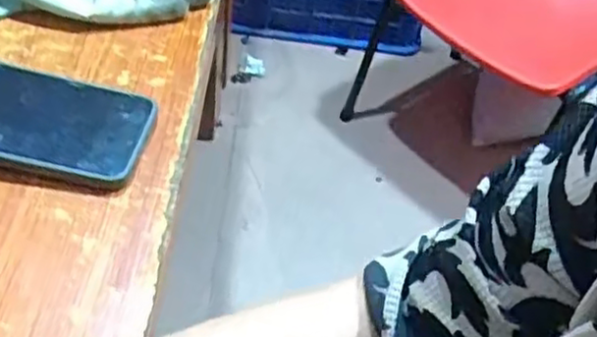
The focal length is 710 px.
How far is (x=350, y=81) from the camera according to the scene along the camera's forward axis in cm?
165.0

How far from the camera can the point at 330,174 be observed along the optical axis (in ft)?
4.462

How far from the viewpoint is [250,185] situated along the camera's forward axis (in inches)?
54.30

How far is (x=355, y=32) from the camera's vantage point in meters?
1.623

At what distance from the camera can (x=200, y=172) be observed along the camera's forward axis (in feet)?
4.454

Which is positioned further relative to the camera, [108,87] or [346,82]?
[346,82]

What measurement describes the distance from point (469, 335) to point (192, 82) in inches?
11.40

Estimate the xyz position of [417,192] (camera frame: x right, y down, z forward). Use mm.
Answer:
(231, 45, 1357)

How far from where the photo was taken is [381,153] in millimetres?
1351

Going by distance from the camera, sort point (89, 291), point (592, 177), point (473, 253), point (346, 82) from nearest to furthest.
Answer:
point (592, 177), point (473, 253), point (89, 291), point (346, 82)

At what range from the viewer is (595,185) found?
244 mm

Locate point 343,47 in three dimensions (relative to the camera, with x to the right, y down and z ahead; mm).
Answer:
(105, -282, 1629)

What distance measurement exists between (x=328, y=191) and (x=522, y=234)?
110.6 cm

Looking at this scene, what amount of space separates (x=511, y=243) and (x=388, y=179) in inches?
42.47

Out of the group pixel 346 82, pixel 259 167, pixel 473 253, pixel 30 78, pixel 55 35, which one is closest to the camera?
pixel 473 253

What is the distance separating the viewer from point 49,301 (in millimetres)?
380

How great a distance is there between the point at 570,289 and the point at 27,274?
27.7cm

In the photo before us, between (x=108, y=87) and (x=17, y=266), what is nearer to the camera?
(x=17, y=266)

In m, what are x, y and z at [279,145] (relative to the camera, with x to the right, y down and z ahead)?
(-0.036, -0.044, 1.352)

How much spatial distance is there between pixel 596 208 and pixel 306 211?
1.155m

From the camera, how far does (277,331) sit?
343 millimetres

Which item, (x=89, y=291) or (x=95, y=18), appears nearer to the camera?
(x=89, y=291)

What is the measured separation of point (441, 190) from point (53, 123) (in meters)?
1.006
